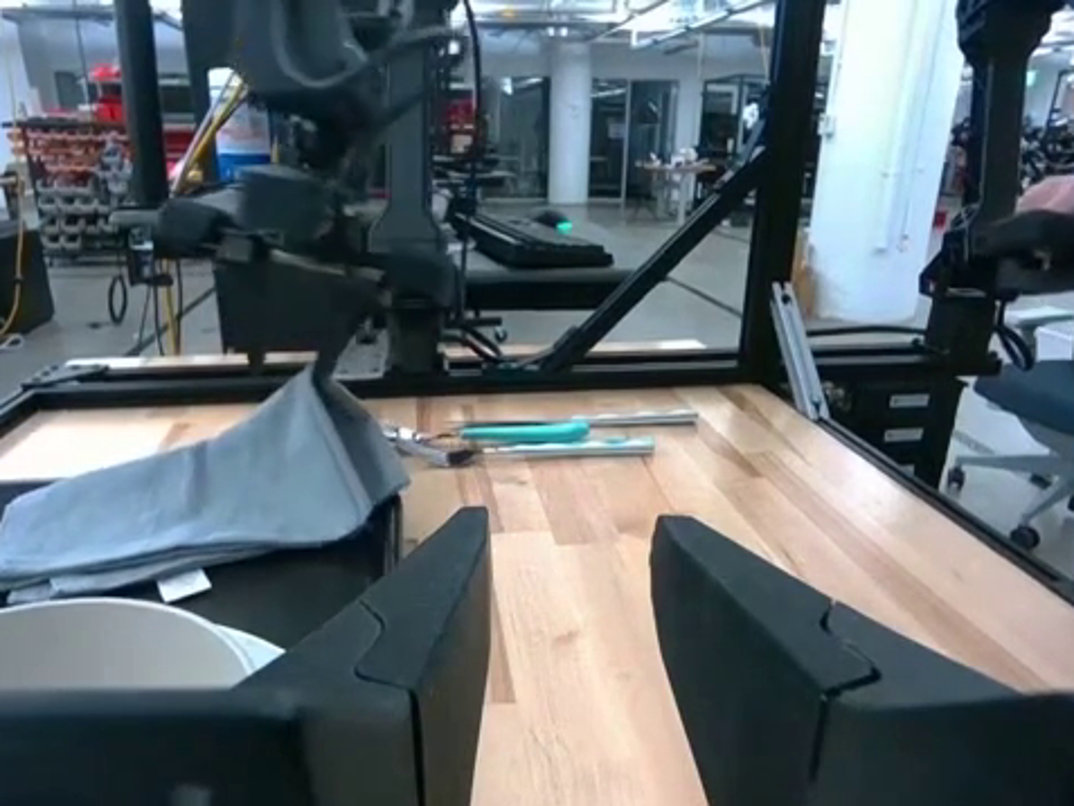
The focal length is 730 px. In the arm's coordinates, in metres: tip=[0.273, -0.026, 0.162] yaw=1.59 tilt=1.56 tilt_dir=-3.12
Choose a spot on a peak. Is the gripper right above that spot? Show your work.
Peak: pixel (320, 404)
Where the gripper would land: below the image
Gap right in the image ≈ -0.132 m
Gap up in the image ≈ 0.352 m
Image right, in the arm's axes = (cos(yaw), sin(yaw)) = (cos(1.59), sin(1.59)) = (-0.019, 1.000)
Image up, in the arm's axes = (-sin(yaw), cos(yaw)) = (-1.000, -0.019)
Move = gap right * image right + gap up * image up = -0.132 * (-0.019, 1.000) + 0.352 * (-1.000, -0.019) = (-0.349, -0.139) m
Goal = tip + move = (0.273, -0.026) + (-0.349, -0.139) = (-0.076, -0.165) m
Distance to move = sqrt((-0.349)^2 + (-0.139)^2) = 0.376 m
Lined up (within 0.02 m)? 0.376 >= 0.02, so no
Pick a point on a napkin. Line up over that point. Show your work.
Napkin: pixel (208, 507)
Where the gripper would land: below the image
Gap right in the image ≈ -0.198 m
Gap up in the image ≈ 0.311 m
Image right, in the arm's axes = (cos(yaw), sin(yaw)) = (cos(1.59), sin(1.59)) = (-0.019, 1.000)
Image up, in the arm's axes = (-sin(yaw), cos(yaw)) = (-1.000, -0.019)
Move = gap right * image right + gap up * image up = -0.198 * (-0.019, 1.000) + 0.311 * (-1.000, -0.019) = (-0.307, -0.204) m
Goal = tip + move = (0.273, -0.026) + (-0.307, -0.204) = (-0.034, -0.230) m
Distance to move = sqrt((-0.307)^2 + (-0.204)^2) = 0.369 m
Lined up before the move (within 0.02 m)? 0.369 >= 0.02, so no
